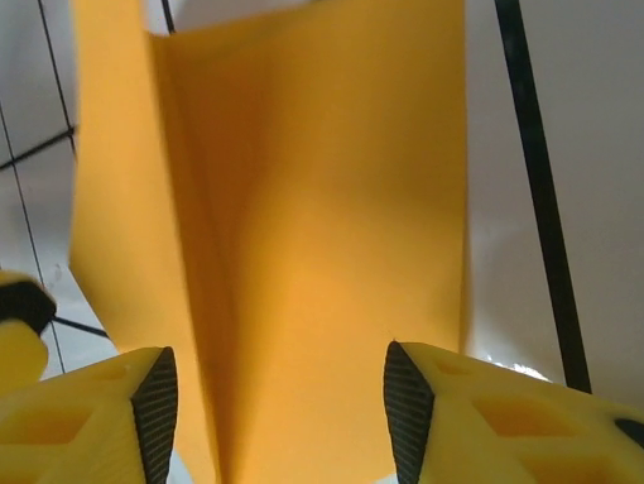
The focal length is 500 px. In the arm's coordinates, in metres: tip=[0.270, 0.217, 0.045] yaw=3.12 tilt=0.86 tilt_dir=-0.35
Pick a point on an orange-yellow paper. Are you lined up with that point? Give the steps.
Orange-yellow paper: pixel (272, 209)
Where the gripper would land if it went straight down: (388, 312)
Error right in the image ≈ -0.038 m
Error up in the image ≈ 0.018 m
Image right, in the arm's axes = (cos(yaw), sin(yaw)) = (cos(3.12), sin(3.12)) = (-1.000, 0.022)
Image up, in the arm's axes = (-sin(yaw), cos(yaw)) = (-0.022, -1.000)
Move = error right * image right + error up * image up = -0.038 * (-1.000, 0.022) + 0.018 * (-0.022, -1.000) = (0.038, -0.019) m
Goal = tip + move = (0.270, 0.217) + (0.038, -0.019) = (0.308, 0.198) m
Length of the move = sqrt(0.038^2 + (-0.019)^2) = 0.042 m
Lined up (within 0.02 m)? 0.042 >= 0.02, so no
